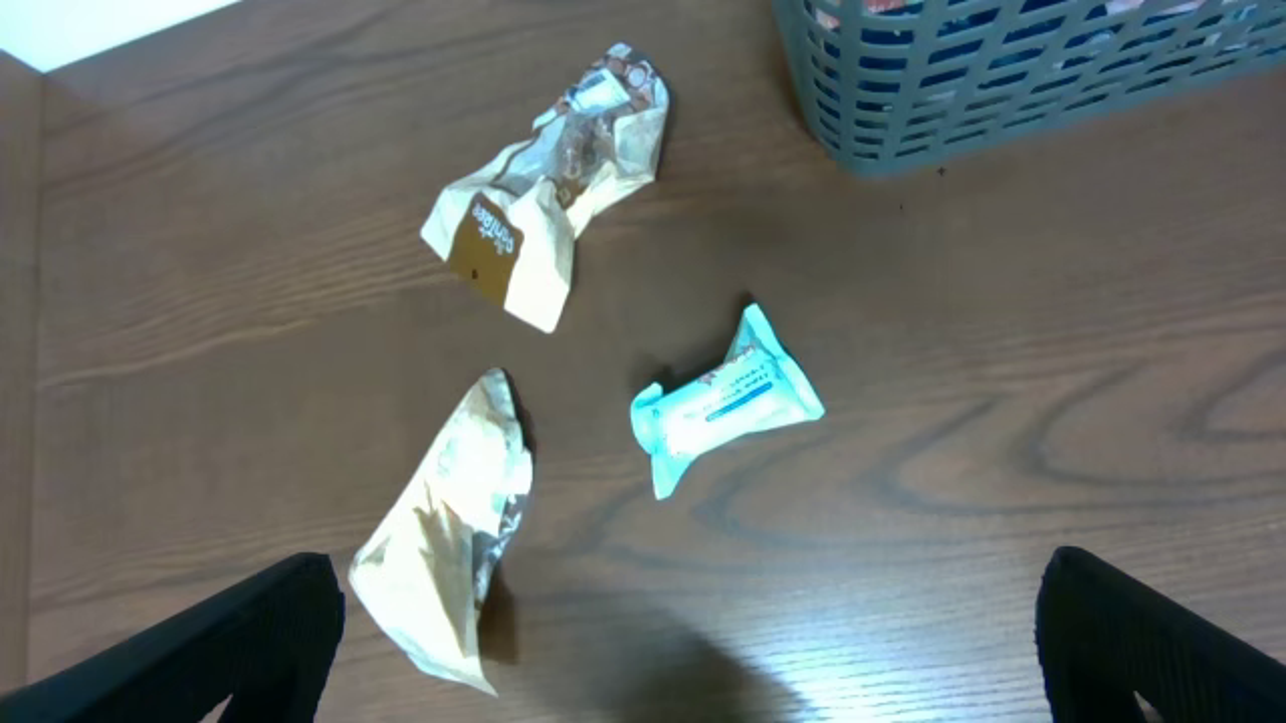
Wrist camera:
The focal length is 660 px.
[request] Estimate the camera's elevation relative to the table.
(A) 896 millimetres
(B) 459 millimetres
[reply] B
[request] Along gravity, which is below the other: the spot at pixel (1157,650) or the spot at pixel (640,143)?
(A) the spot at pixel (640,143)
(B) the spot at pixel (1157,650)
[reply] A
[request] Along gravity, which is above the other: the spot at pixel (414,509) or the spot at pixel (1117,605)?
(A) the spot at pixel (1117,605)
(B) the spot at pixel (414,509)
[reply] A
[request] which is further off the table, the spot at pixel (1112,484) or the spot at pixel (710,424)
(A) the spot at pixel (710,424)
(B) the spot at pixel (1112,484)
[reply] A
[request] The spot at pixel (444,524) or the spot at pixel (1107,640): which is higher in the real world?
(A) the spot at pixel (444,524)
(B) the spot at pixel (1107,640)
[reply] B
